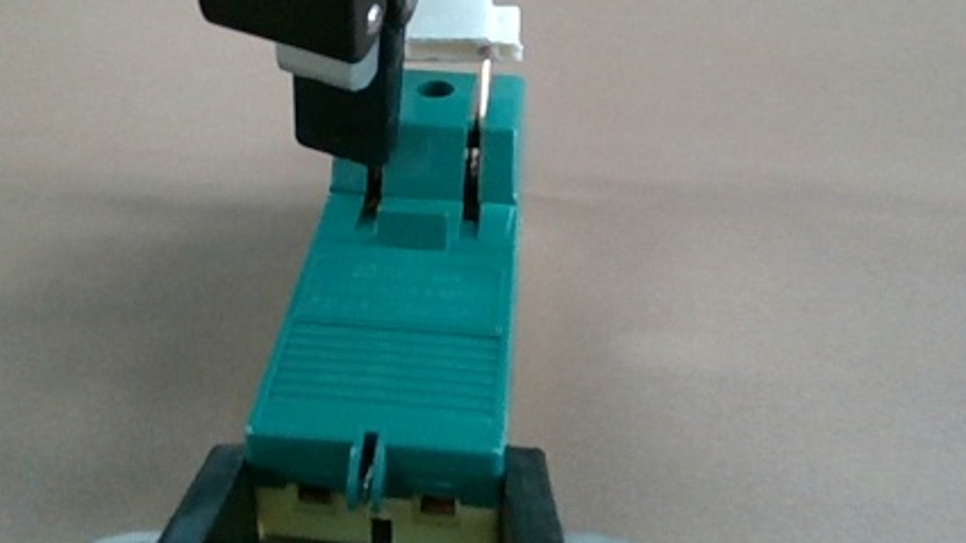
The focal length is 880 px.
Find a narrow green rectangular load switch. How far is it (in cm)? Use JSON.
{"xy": [378, 423], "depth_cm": 14.6}
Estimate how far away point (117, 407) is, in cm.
18.7
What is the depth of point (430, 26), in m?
0.210
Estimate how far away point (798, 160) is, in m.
0.273
